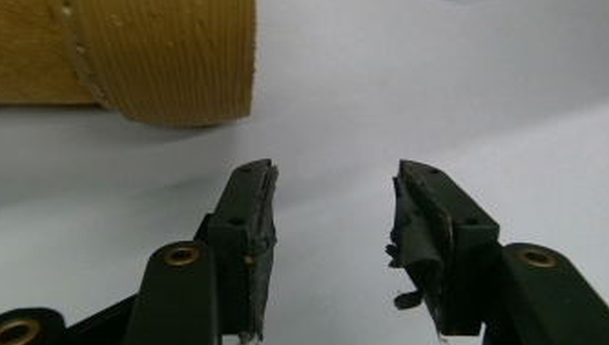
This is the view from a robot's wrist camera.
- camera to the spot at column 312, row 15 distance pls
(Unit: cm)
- The depth is 18.1 centimeters.
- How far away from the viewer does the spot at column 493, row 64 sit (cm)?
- It's about 19.2 centimeters away.
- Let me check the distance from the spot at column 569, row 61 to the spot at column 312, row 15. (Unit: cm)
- It comes to 13.7 centimeters.
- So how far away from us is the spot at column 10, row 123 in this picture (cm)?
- Roughly 13.8 centimeters from the viewpoint.
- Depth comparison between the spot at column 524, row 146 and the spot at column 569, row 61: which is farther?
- The spot at column 569, row 61 is the more distant one.
